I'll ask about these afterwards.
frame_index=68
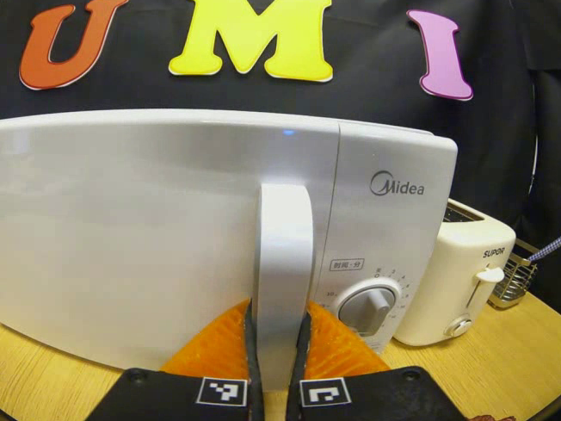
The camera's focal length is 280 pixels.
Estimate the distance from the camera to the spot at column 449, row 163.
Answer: 0.117 m
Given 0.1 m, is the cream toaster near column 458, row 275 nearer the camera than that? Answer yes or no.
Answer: No
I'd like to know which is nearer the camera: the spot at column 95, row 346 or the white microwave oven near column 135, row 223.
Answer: The white microwave oven near column 135, row 223
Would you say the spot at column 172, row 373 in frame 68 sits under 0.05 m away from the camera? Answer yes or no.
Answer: No
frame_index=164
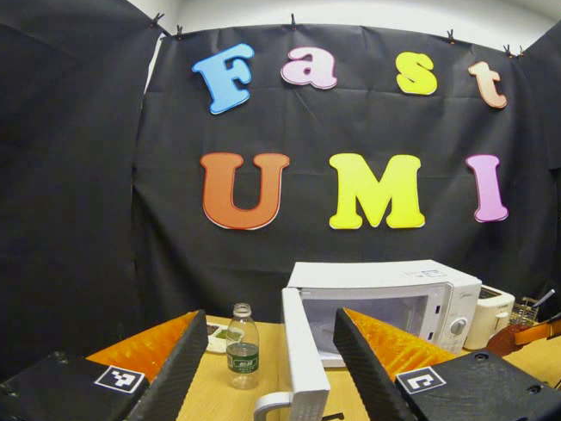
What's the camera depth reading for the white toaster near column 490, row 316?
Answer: 0.432 m
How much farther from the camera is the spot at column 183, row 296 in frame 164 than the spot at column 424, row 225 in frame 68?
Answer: 0.742 m
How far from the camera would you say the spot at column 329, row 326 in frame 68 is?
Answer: 0.108 m
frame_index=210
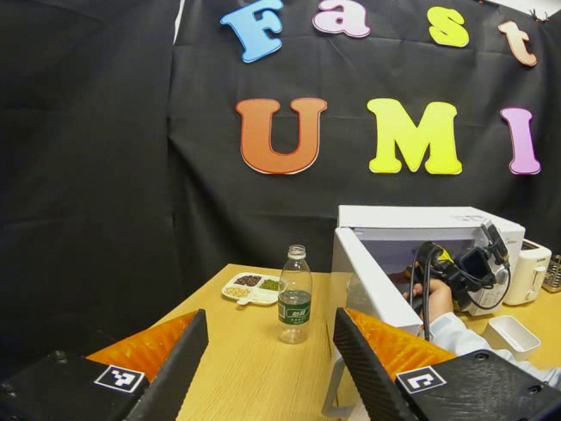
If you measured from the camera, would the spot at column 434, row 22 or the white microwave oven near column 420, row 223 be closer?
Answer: The white microwave oven near column 420, row 223
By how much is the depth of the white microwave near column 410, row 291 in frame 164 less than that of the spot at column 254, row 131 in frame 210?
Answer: 0.427 m
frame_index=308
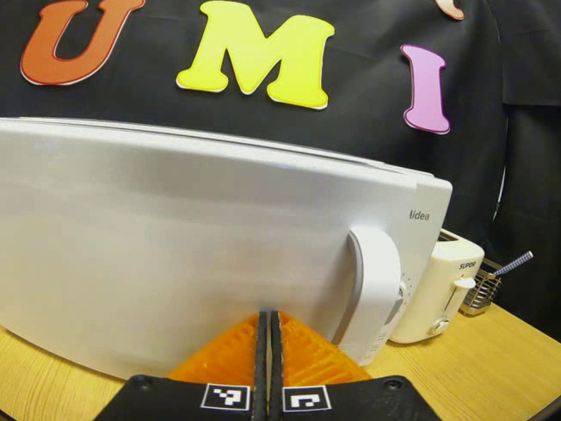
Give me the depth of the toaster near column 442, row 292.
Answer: 0.259 m
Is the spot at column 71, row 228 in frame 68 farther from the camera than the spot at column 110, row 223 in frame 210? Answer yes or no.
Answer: No
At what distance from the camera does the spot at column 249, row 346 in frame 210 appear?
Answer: 0.440 m
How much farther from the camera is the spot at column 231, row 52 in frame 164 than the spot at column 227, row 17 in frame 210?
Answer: 0.129 m
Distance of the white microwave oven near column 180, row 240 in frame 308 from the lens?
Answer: 0.124 m
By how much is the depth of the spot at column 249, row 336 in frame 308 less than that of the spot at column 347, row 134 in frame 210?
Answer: 0.729 m
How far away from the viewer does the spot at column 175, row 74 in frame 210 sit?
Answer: 0.812 m
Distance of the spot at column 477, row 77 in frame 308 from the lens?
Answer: 0.607 m
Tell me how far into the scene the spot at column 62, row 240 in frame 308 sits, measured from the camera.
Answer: 0.112 m
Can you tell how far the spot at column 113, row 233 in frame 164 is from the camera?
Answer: 0.751 m
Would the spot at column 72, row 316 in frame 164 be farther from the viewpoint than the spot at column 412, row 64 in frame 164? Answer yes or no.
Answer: No
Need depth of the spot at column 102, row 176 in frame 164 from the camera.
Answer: 0.718 m
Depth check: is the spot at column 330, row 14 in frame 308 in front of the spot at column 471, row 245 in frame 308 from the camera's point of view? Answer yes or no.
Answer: No
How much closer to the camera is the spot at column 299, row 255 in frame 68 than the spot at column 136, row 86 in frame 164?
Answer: 0.702 m
